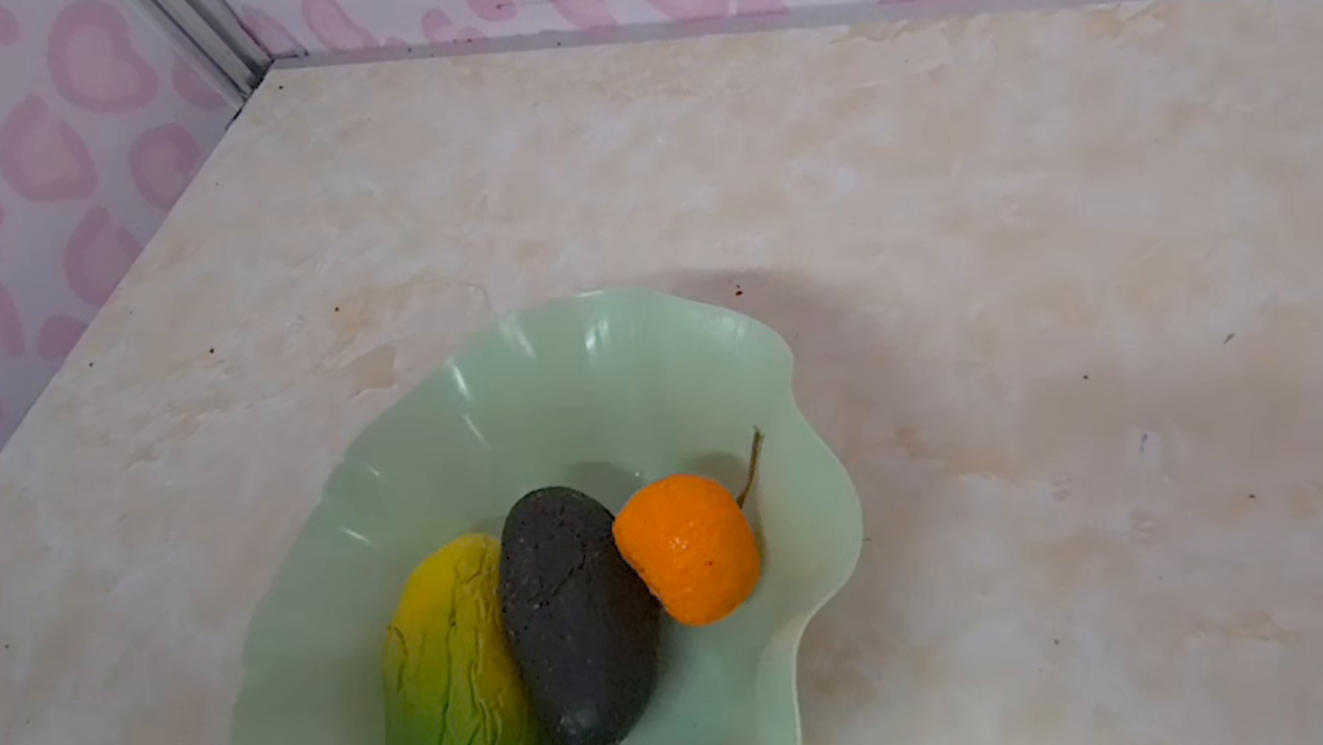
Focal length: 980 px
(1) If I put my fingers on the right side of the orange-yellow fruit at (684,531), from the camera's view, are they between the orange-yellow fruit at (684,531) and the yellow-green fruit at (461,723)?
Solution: no
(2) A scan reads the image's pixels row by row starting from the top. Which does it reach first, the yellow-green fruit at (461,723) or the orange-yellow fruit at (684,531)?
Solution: the orange-yellow fruit
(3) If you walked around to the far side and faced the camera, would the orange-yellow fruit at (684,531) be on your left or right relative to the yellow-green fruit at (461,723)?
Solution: left
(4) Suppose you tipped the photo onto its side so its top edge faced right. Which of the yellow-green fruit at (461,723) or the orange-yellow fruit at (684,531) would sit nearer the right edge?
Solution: the orange-yellow fruit
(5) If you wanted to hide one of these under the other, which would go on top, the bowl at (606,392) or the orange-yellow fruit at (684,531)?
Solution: the bowl
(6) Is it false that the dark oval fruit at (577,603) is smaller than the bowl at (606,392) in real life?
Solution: no
